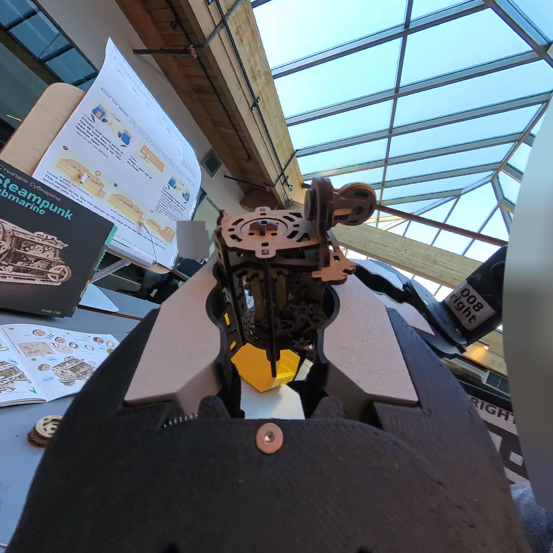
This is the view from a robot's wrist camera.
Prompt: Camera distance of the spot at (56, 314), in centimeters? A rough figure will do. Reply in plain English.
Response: From the lens, the spot at (56, 314) is about 35 centimeters away.

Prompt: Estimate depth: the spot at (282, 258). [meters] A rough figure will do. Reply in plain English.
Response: The camera sees the spot at (282, 258) at a depth of 0.11 meters.

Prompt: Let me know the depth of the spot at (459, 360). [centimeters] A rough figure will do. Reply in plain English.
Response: The camera is separated from the spot at (459, 360) by 455 centimeters.

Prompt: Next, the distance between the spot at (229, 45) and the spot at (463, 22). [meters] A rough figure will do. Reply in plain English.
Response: Between the spot at (229, 45) and the spot at (463, 22), the distance is 3.08 meters.

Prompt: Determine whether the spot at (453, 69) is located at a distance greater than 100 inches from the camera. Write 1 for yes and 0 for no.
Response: 1

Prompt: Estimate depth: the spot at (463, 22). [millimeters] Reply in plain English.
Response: The distance from the camera to the spot at (463, 22) is 3046 millimeters.

